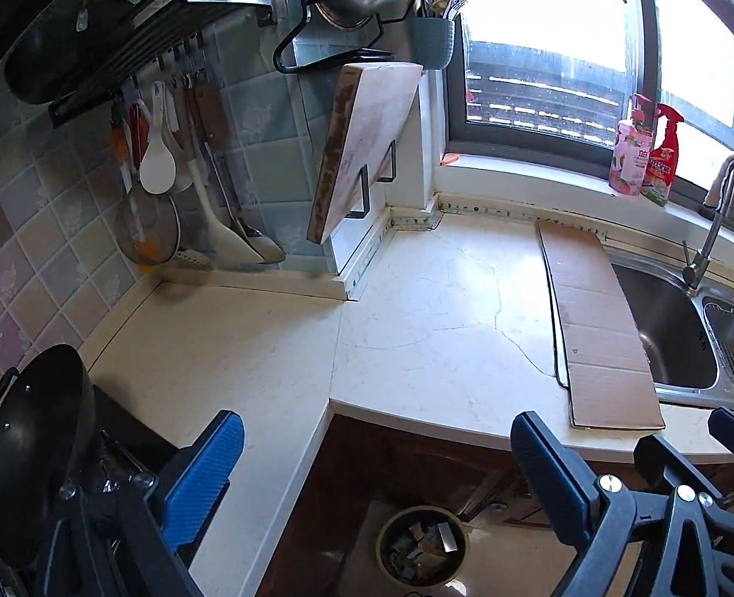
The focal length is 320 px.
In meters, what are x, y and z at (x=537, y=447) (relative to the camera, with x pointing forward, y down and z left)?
(0.081, 0.045, -0.053)

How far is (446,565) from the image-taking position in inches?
24.96

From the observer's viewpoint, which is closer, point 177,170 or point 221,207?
point 177,170

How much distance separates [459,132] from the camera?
0.75 metres

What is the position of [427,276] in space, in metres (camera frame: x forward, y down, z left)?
(0.559, -0.040, -0.107)

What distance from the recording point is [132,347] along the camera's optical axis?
51.8 cm

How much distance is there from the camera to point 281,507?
11.51 inches

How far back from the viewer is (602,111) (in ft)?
1.84

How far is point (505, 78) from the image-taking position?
24.47 inches

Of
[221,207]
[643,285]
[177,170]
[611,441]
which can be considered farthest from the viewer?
[643,285]

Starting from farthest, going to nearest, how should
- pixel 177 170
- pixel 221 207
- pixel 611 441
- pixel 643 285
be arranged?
pixel 643 285 → pixel 221 207 → pixel 177 170 → pixel 611 441

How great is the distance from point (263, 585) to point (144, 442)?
10.50 inches

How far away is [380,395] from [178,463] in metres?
0.34

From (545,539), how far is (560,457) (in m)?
1.11

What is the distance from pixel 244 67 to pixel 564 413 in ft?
1.99

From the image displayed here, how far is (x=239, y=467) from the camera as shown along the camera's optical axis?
1.082 ft

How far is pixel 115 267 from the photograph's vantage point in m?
0.55

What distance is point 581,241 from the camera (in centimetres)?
59.4

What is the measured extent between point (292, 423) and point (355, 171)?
12.89 inches

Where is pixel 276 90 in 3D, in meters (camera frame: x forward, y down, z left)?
(0.331, -0.267, 0.115)

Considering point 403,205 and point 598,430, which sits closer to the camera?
point 598,430

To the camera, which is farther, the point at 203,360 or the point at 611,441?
the point at 203,360

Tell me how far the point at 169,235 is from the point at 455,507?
847 mm
